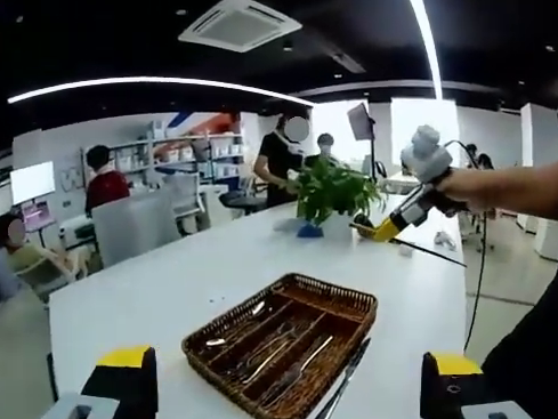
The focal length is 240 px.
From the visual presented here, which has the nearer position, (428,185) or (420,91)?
(428,185)

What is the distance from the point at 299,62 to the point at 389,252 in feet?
13.45

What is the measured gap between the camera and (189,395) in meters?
0.29

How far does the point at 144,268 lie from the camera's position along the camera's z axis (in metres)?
0.81

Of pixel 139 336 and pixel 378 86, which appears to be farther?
pixel 378 86

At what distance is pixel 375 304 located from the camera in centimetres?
44.5

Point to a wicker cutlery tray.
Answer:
(284, 346)

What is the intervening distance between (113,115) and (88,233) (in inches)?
131.74

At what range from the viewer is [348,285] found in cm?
62.2

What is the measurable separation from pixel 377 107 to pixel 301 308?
530.1 cm

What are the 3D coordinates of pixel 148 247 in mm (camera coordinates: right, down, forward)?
(-673, 177, 1100)

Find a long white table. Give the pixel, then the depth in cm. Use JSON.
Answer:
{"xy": [199, 271], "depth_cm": 77.3}

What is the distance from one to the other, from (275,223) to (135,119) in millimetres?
5072

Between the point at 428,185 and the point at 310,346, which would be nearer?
the point at 428,185

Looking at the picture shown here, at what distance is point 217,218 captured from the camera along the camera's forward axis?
3324mm

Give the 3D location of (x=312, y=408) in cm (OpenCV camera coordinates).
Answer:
(4.5, 28.9, 26.1)

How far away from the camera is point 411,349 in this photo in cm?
35.2

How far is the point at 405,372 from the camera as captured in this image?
303mm

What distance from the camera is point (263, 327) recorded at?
0.43 metres
